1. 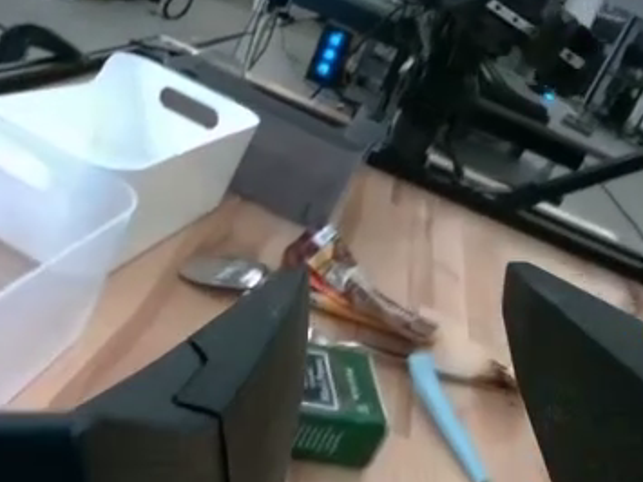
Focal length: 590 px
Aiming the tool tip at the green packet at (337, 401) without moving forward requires 0.8 inches left and 5.9 inches down.
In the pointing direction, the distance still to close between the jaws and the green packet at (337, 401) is 5.7 inches.
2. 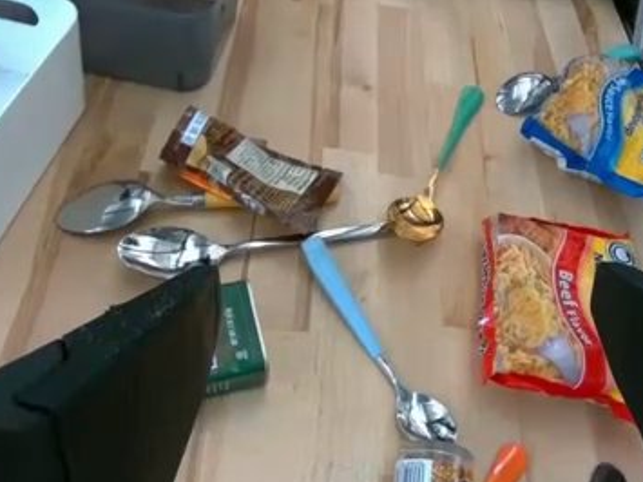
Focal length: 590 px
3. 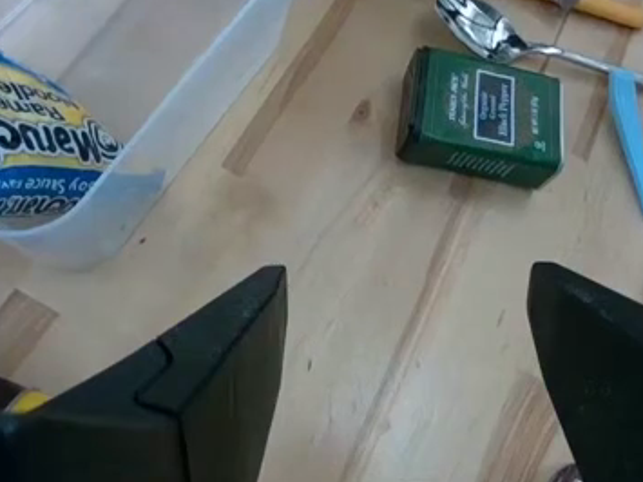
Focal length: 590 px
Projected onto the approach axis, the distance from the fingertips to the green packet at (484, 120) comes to 7.8 inches.
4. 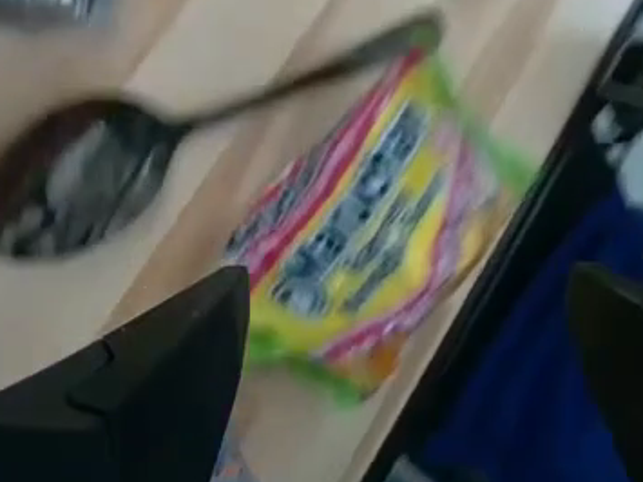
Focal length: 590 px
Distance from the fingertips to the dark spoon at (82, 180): 4.2 inches.
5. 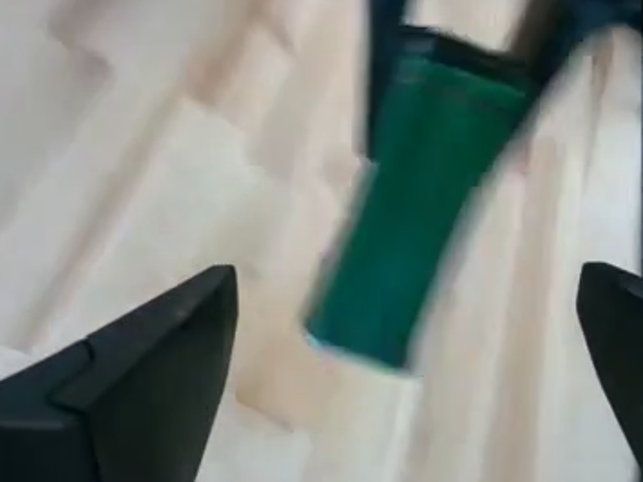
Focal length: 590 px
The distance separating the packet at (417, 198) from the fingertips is 1.4 inches.
